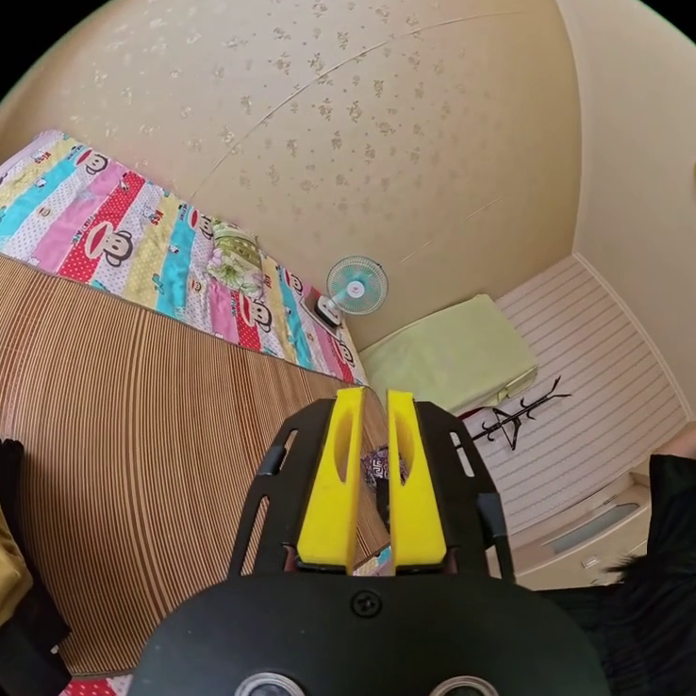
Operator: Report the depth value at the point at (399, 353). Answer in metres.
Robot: 2.75
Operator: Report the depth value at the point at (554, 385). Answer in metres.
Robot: 2.27
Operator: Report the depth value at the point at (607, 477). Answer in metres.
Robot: 1.65
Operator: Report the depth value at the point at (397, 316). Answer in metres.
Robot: 2.62
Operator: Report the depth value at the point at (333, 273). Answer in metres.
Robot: 1.70
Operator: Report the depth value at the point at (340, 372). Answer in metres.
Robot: 1.54
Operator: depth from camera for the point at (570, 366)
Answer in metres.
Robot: 2.25
